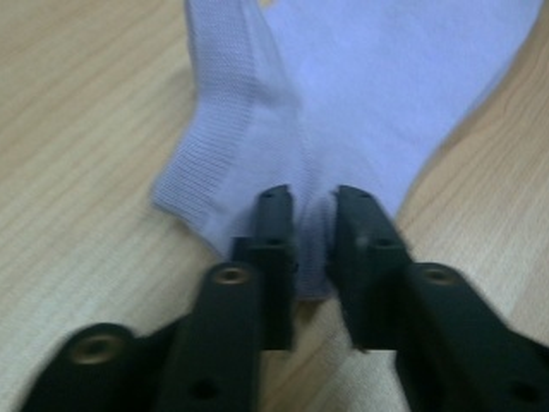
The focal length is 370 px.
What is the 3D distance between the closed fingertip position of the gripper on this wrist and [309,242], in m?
0.013

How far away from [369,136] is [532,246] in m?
0.067

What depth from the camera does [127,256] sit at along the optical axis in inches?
4.64

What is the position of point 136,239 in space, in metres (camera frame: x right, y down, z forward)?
(-0.044, 0.011, 0.120)

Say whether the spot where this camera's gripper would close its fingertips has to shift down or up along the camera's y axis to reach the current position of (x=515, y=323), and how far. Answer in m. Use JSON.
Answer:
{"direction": "down", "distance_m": 0.029}

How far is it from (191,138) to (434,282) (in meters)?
0.073

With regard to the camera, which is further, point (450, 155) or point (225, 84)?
point (450, 155)

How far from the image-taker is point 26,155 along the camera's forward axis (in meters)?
0.130

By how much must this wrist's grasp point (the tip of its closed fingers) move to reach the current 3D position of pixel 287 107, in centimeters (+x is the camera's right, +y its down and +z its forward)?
(-0.7, -3.8, 0.2)

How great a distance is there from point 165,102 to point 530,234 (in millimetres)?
139

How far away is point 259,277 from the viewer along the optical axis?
0.228 ft

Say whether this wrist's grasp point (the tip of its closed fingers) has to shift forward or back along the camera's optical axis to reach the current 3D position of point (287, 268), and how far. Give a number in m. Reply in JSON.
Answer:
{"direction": "back", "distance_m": 0.040}

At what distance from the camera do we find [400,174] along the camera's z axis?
119 mm

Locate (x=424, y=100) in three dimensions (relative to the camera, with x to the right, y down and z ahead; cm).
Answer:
(5.5, -3.9, 13.5)

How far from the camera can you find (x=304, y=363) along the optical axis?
0.107 m

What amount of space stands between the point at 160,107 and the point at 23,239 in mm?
64

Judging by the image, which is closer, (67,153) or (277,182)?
(277,182)

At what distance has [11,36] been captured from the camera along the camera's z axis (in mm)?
150

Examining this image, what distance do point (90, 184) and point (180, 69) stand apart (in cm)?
5.7

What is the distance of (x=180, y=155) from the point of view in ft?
0.342

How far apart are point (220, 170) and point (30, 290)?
70 mm

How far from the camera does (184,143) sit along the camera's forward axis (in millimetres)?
105

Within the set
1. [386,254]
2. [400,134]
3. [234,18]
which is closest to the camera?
[386,254]

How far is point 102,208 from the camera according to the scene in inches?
4.86

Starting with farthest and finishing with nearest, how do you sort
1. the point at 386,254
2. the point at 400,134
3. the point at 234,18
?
the point at 400,134 > the point at 234,18 > the point at 386,254

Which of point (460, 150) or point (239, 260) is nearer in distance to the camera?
point (239, 260)

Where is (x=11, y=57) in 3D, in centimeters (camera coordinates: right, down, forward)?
(-10.3, -5.8, 14.6)
